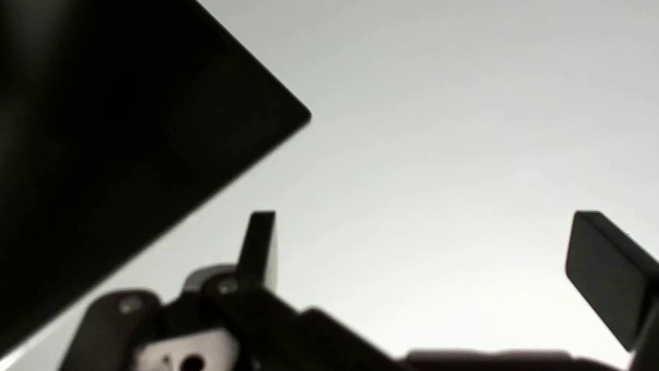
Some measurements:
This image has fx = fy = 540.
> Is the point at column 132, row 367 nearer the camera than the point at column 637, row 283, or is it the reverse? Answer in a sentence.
Out of the point at column 132, row 367 and the point at column 637, row 283, closest to the camera is the point at column 132, row 367.
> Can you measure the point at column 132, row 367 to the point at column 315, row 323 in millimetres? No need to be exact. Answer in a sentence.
distance from the point at column 132, row 367 to the point at column 315, row 323 is roughly 32mm
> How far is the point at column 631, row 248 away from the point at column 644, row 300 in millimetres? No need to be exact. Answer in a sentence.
The 3D distance between the point at column 631, row 248 and the point at column 644, row 300 comes to 13mm.
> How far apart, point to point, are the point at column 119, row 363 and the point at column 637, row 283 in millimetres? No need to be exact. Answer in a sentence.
The direct distance between the point at column 119, row 363 and the point at column 637, row 283 works out to 114mm.
